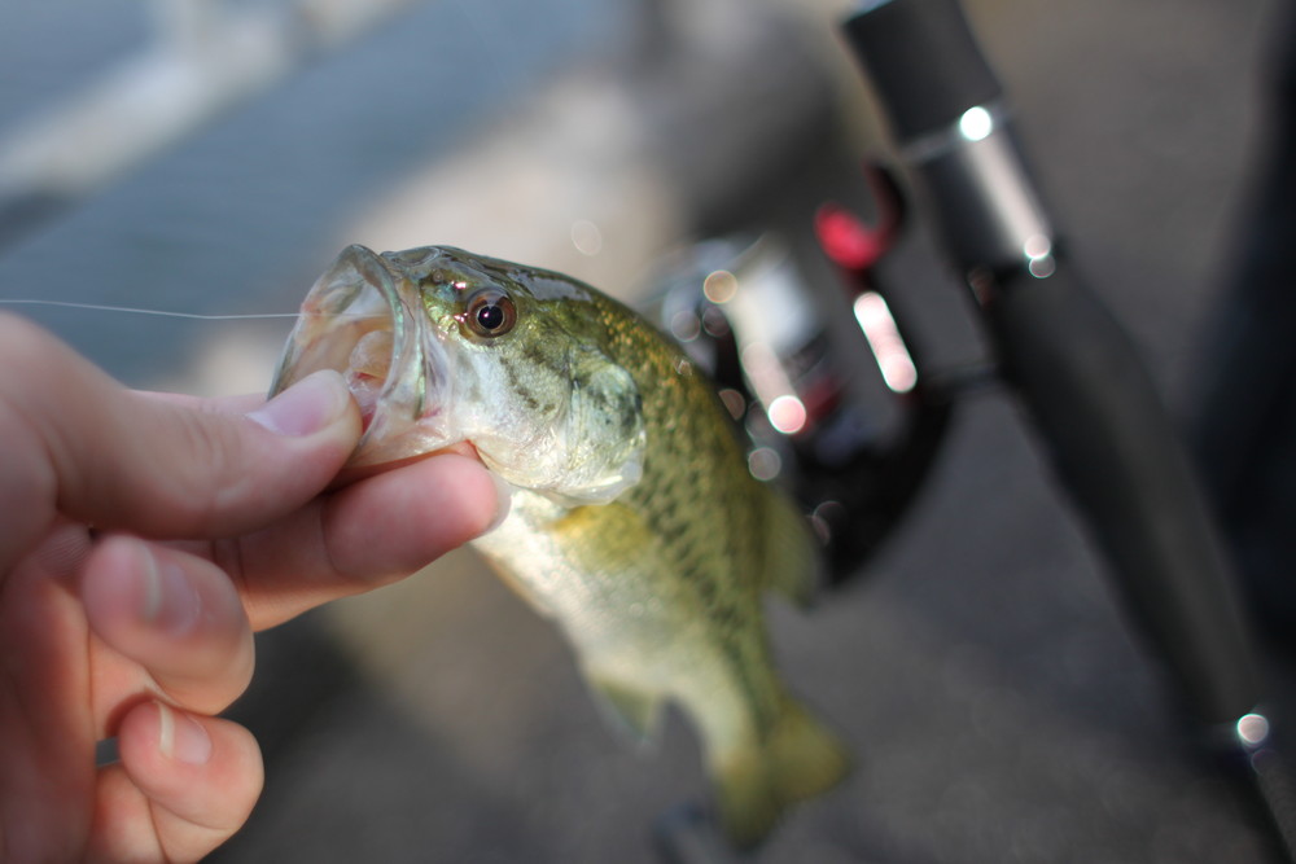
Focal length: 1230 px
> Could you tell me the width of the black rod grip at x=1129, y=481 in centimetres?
3cm.
